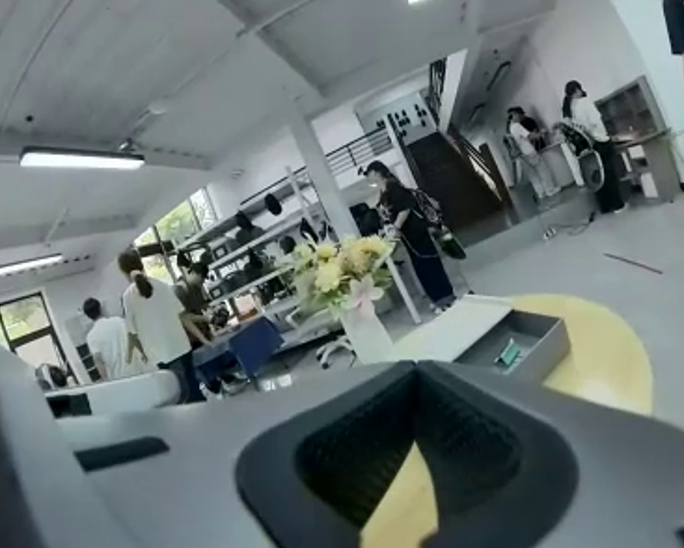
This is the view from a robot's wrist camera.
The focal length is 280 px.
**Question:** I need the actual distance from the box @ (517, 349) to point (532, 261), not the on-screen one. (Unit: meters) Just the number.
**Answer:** 2.531

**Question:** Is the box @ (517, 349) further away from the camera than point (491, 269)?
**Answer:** No

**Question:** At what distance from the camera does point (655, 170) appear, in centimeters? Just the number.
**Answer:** 144.8

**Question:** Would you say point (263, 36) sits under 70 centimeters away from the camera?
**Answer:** No

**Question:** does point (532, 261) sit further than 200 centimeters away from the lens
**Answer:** Yes

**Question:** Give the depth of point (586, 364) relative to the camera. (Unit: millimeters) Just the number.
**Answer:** 294

